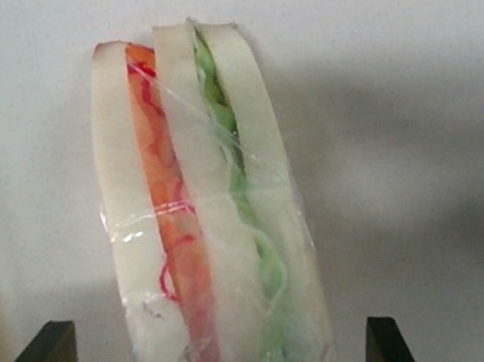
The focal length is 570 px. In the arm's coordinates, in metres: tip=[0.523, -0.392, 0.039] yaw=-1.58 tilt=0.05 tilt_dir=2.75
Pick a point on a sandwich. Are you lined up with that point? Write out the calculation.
Sandwich: at (211, 263)
Going straight down, the gripper lands at: (216, 308)
Error right in the picture ~ 0.002 m
Error up in the picture ~ 0.028 m
Picture right, in the arm's axes = (cos(yaw), sin(yaw)) = (cos(-1.58), sin(-1.58)) = (-0.009, -1.000)
Picture up, in the arm's axes = (-sin(yaw), cos(yaw)) = (1.000, -0.009)
Move = error right * picture right + error up * picture up = 0.002 * (-0.009, -1.000) + 0.028 * (1.000, -0.009) = (0.028, -0.002) m
Target = tip + move = (0.523, -0.392) + (0.028, -0.002) = (0.551, -0.394) m
Length of the move = sqrt(0.028**2 + (-0.002)**2) = 0.028 m
Lined up (within 0.02 m)? 0.028 >= 0.02, so no
